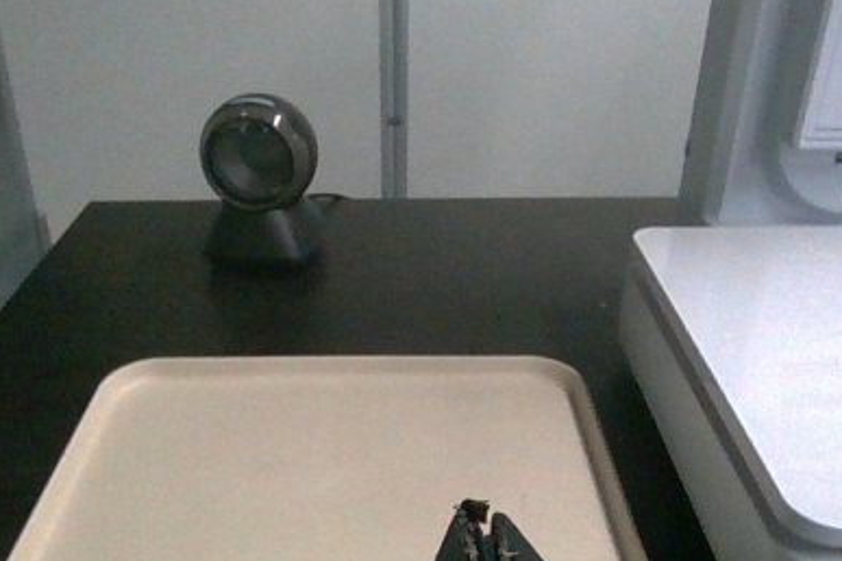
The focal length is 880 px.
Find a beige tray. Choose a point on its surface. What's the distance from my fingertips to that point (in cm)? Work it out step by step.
Where the fingertips would meet: at (477, 558), depth ≈ 10.0 cm
Beige tray: at (283, 492), depth ≈ 47.4 cm
Ahead = object depth - fingertip depth = 47.4 - 10.0 = 37.4 cm
Right of the fingertips ≈ -7.2 cm
Down from the fingertips ≈ 4.9 cm
Straight-line distance = √(ahead² + right² + down²) = √(37.4² + (-7.2)² + 4.9²) = 38.4 cm
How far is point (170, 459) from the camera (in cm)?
49.8
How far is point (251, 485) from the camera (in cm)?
47.7
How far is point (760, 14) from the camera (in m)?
0.57
